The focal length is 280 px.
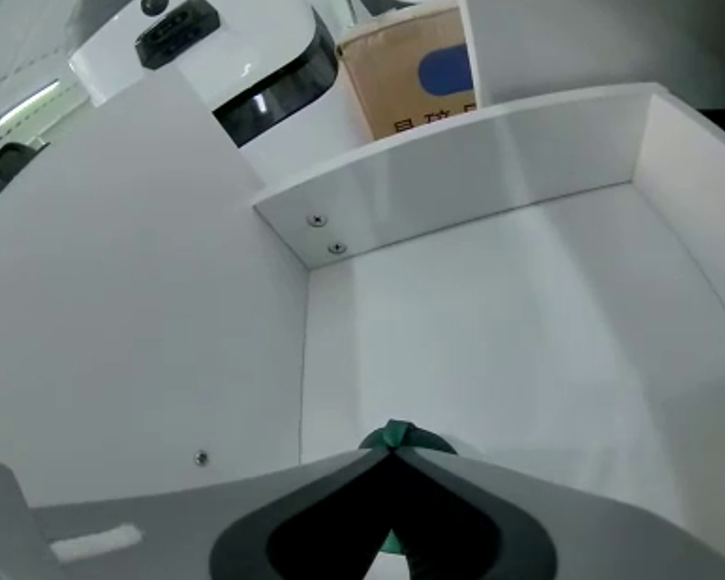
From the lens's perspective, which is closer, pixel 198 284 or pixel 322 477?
pixel 322 477

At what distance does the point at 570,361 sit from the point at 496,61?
0.599ft

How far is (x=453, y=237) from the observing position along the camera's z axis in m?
0.21

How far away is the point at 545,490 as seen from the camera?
5.7 cm

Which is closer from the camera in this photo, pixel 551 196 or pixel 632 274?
pixel 632 274

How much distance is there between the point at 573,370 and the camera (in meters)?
0.12

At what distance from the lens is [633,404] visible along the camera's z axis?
0.326ft

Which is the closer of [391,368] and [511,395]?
[511,395]

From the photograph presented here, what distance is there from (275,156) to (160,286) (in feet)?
1.94

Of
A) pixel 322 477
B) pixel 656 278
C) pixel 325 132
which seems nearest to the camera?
pixel 322 477

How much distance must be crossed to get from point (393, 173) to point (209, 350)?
15.0 centimetres

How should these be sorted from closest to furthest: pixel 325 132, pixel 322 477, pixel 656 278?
pixel 322 477 < pixel 656 278 < pixel 325 132

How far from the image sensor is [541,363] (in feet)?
0.44

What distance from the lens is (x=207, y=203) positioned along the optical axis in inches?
6.14

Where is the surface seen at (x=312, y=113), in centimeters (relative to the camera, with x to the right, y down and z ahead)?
(-11.5, -38.8, 57.7)

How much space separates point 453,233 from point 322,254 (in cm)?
10.9

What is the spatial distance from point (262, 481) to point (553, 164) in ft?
0.78

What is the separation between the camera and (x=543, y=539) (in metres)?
0.04

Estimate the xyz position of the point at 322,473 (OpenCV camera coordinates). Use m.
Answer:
(-0.014, 0.059, 0.081)

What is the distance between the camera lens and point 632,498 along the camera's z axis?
0.254 ft

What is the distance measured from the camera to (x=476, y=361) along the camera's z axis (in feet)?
0.50

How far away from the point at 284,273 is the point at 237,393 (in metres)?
0.10

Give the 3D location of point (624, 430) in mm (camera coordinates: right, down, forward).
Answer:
(129, 69, 96)
